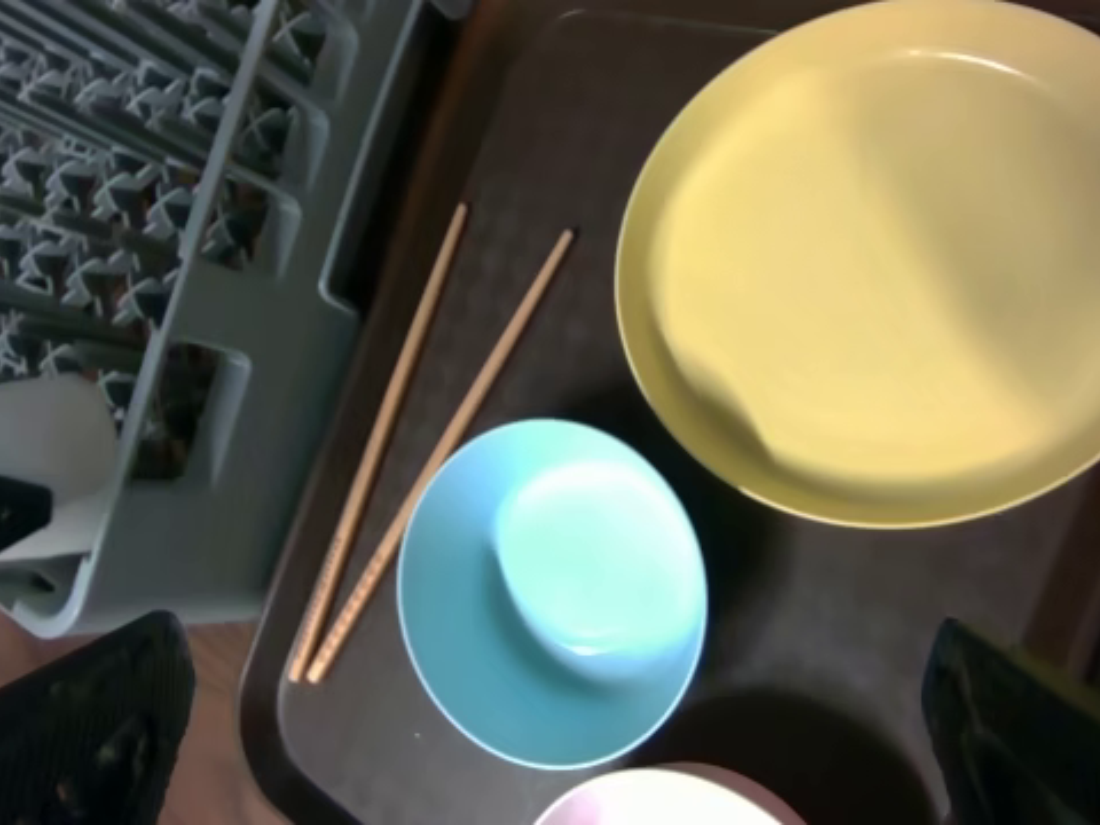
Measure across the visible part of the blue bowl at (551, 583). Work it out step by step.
True size ~ 12.0 cm
Edge pixels: (552, 420), (552, 768)
Apparent size = 768 - 420 = 348 px
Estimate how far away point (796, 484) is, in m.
0.266
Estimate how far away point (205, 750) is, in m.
0.384
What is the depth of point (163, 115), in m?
0.428
